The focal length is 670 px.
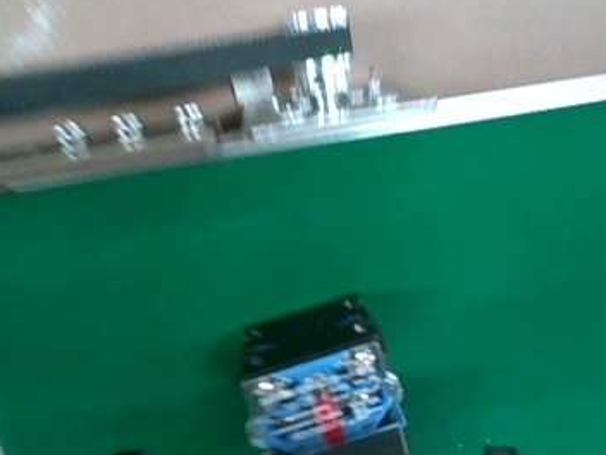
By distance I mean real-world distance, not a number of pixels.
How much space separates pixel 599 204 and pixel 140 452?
134 millimetres

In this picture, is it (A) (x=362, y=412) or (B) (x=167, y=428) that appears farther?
(B) (x=167, y=428)

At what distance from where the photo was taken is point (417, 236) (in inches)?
6.84

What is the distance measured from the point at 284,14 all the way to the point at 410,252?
3.71 inches

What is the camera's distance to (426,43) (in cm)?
22.6

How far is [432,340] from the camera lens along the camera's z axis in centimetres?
18.4

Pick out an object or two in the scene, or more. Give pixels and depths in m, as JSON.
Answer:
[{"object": "green button", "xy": [329, 430], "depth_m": 0.167}]

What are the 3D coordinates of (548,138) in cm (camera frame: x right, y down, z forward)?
(6.4, -2.3, 16.8)

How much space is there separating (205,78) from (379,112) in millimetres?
46

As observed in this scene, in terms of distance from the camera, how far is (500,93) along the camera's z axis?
0.770 ft

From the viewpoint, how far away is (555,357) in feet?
0.621

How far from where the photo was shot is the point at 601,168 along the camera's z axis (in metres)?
0.172

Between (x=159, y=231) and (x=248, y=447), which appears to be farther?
(x=248, y=447)

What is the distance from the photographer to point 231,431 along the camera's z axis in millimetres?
189

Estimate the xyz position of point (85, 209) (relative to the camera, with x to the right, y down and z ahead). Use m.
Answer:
(-0.052, -0.004, 0.165)

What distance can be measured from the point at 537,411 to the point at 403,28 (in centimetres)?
13.1

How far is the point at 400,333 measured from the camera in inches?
7.19
